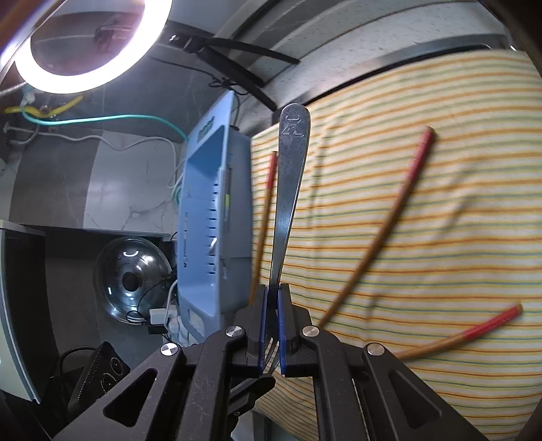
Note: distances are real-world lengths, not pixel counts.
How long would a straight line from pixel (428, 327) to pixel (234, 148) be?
0.285 m.
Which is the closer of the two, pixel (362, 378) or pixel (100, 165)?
Pixel (362, 378).
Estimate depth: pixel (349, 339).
0.153 m.
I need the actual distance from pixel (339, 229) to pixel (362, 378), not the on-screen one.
0.127 m.
